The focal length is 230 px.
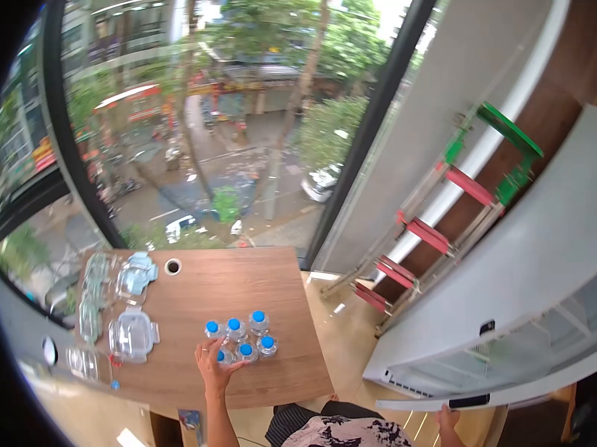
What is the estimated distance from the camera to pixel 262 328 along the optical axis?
0.599 metres

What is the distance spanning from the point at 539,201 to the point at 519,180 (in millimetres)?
137

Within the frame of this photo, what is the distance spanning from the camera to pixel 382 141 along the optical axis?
0.769 metres

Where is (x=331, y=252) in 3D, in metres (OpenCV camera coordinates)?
(0.189, 0.169, 1.316)

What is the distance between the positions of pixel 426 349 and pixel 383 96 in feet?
3.723

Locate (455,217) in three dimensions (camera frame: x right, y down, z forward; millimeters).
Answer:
(768, -16, 944)

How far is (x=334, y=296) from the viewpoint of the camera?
152.7 cm

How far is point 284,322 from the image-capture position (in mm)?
701

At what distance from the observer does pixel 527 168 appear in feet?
1.552

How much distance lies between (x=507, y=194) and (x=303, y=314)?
855mm

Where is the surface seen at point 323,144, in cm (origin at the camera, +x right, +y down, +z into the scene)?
(71.8, -237.7, 658.5)

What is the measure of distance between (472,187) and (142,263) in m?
1.270

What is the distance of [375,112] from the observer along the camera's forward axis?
2.364 ft

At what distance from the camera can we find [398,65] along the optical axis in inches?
22.55

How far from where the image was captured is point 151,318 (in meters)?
0.608

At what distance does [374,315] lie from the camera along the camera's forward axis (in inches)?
57.44
